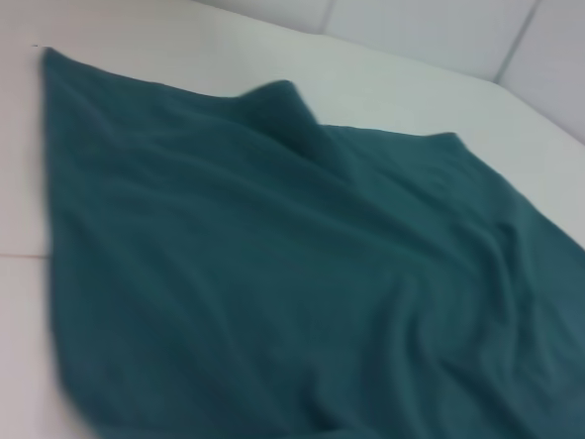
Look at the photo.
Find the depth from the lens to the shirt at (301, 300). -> 351 mm
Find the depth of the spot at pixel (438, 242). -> 473 mm
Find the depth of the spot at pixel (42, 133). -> 408 mm
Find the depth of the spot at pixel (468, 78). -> 1067 mm
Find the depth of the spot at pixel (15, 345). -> 257 mm
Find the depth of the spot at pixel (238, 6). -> 860 mm
